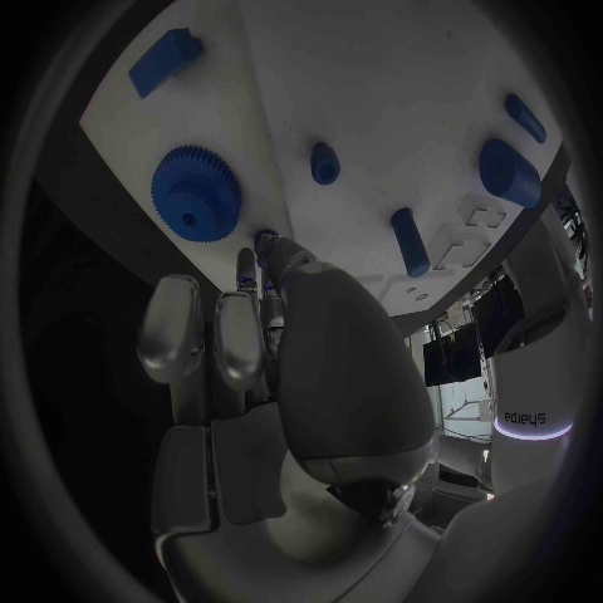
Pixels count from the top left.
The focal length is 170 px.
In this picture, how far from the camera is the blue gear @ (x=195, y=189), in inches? 3.0
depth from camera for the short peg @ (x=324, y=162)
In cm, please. 6.2
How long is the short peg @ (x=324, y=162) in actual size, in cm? 1.8
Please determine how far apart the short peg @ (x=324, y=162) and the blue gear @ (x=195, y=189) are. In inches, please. 2.7
